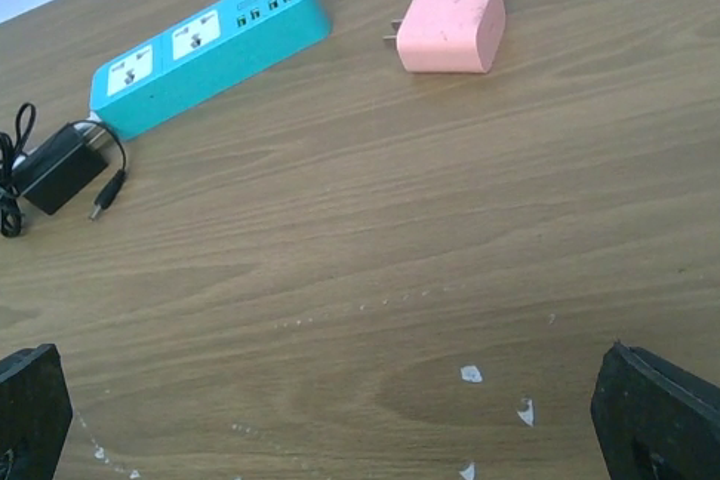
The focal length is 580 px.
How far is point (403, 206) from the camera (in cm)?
25.9
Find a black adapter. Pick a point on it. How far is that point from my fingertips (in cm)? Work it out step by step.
Where the fingertips would meet: at (332, 382), depth ≈ 9.6 cm
Black adapter: at (55, 172), depth ≈ 35.5 cm
Ahead = object depth - fingertip depth = 35.5 - 9.6 = 25.9 cm
Right of the fingertips ≈ -16.9 cm
Down from the fingertips ≈ -3.9 cm
Distance = √(ahead² + right² + down²) = √(25.9² + (-16.9)² + (-3.9)²) = 31.2 cm
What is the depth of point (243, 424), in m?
0.228
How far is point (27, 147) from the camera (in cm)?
43.1
